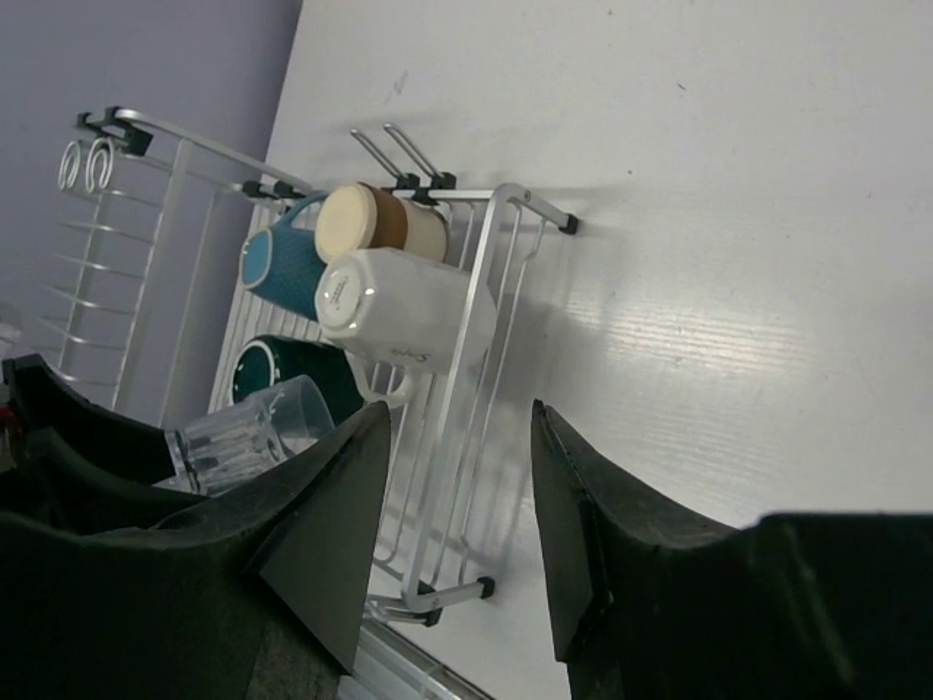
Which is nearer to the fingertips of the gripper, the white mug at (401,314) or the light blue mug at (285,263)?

white mug

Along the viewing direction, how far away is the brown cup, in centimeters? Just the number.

41.8

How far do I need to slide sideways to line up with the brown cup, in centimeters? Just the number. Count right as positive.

-6.8

